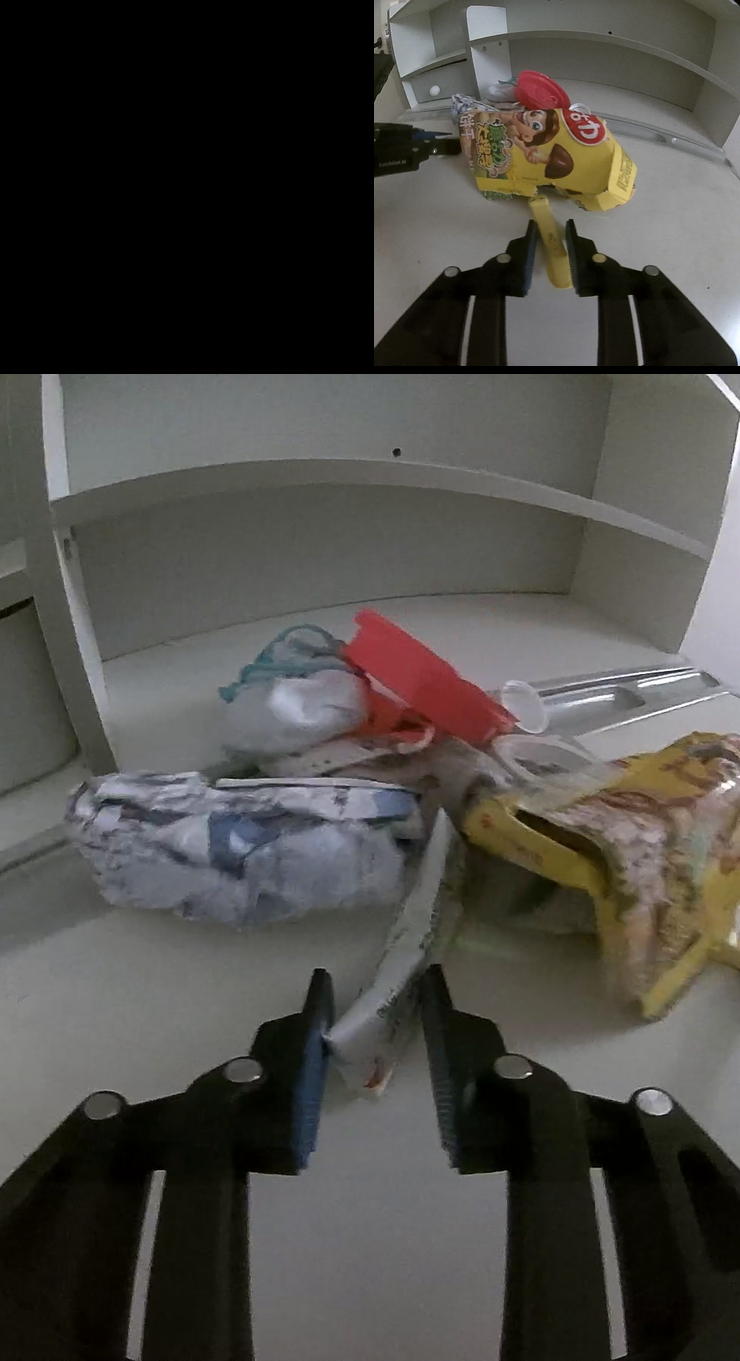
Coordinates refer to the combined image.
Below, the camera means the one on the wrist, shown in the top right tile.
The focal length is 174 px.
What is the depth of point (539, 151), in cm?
13.0
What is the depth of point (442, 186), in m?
0.171
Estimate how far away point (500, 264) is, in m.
0.074
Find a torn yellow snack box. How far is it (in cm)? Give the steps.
Location: (564, 152)
Edge pixels: (540, 185), (554, 109)
Apparent size = sqrt((554 - 540)^2 + (185 - 109)^2) = 77 px
Real size: about 6.0 cm
Depth = focal length * real size / apparent size = 174 * 6.0 / 77 = 13.6 cm
